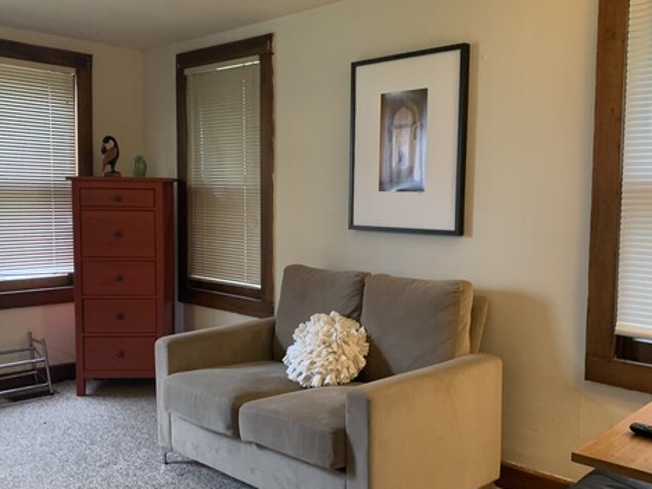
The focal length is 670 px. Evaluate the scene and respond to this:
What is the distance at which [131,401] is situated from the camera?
159 inches

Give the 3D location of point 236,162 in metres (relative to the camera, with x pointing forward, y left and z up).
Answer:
(4.13, 0.55, 0.50)

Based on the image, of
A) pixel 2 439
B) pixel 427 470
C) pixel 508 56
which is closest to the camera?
pixel 427 470

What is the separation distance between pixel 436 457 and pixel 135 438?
1.72 m

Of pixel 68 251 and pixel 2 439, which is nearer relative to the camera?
pixel 2 439

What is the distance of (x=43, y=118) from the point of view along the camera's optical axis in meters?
4.35

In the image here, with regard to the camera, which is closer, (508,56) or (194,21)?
(508,56)

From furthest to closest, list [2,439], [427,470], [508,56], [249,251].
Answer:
1. [249,251]
2. [2,439]
3. [508,56]
4. [427,470]

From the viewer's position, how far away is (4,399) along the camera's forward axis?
405 cm

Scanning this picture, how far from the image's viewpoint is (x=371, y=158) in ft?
10.8

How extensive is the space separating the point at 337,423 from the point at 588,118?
1502 millimetres

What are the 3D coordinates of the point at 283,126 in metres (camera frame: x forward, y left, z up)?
(3.80, 0.24, 0.67)

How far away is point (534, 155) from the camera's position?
2743 mm

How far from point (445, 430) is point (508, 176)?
3.59 ft

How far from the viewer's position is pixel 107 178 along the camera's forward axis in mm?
4115

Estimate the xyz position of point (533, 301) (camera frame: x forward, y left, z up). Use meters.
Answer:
(2.76, -0.86, -0.24)

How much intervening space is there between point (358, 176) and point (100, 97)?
2.21 meters

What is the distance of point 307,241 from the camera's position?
3714mm

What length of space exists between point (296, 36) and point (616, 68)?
5.98 ft

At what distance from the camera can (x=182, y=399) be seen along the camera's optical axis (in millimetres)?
2821

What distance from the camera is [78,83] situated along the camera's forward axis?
4.46 m

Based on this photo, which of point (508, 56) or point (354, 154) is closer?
point (508, 56)

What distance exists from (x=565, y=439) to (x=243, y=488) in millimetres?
1356
